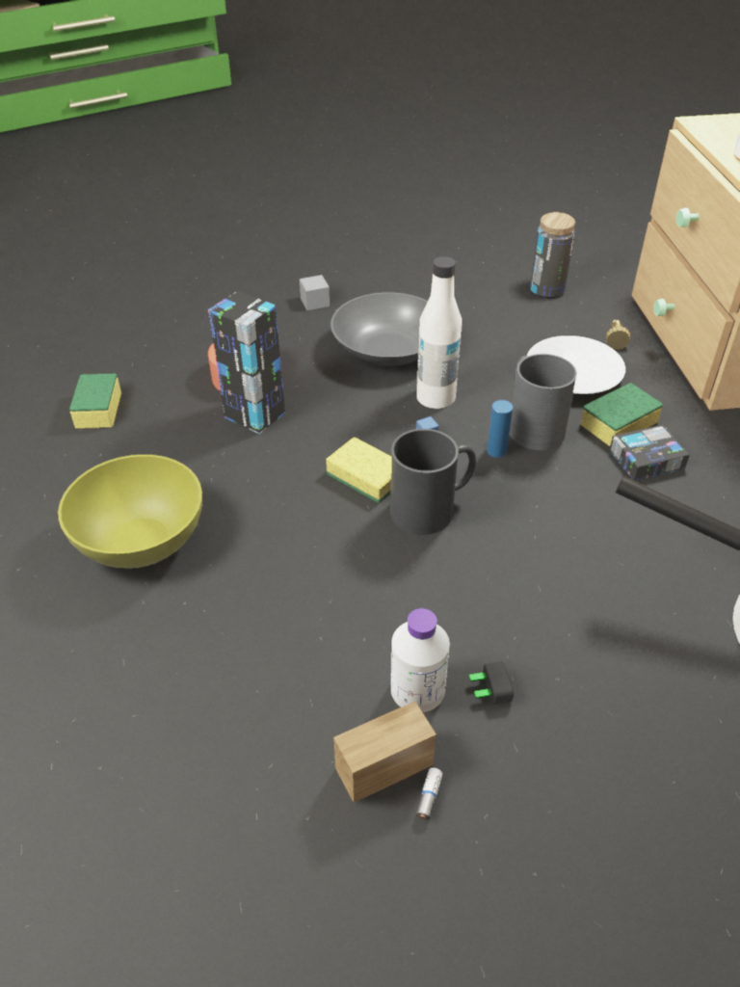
Comparing how far the jar at (552, 254) and the mug at (541, 404) are from the camera, the farther is the jar.
Relative to the camera, the block at (384, 751) sits at a depth of 86.6 cm.
The direct distance between the mug at (541, 404) and the spot at (337, 591) works out to 39.3 cm.
